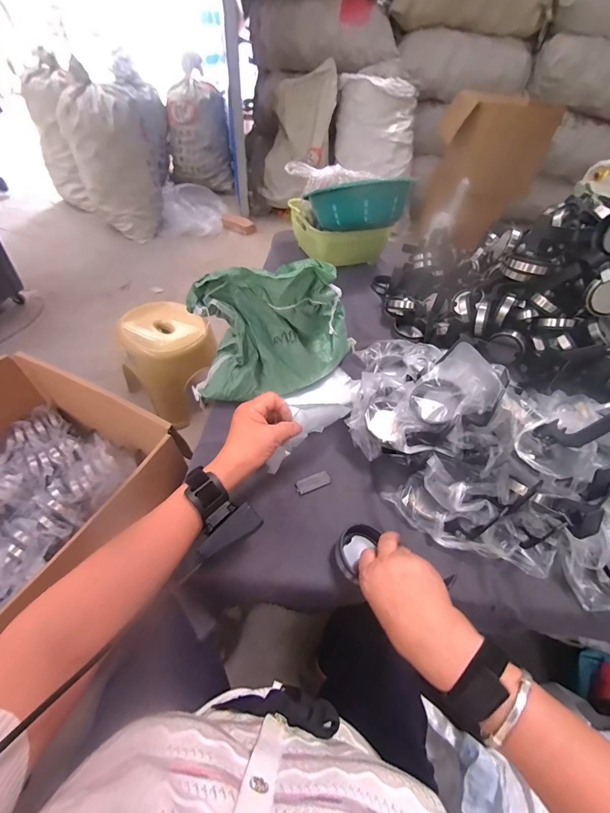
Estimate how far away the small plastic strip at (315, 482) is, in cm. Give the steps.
Endpoints: (296, 490), (330, 476)
True span ≈ 5.3 cm
Span in the image = √((330 − 296)² + (490 − 476)²) = 37 px
Focal length ≈ 340 px
Distance = focal length × true span ÷ span in the image = 340 × 5.3 ÷ 37 = 48.7 cm
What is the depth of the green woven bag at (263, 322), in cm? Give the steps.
Endpoints: (188, 310), (344, 310)
True span ≈ 24.9 cm
Span in the image = 344 − 188 = 156 px
Distance = focal length × true span ÷ span in the image = 340 × 24.9 ÷ 156 = 54.3 cm
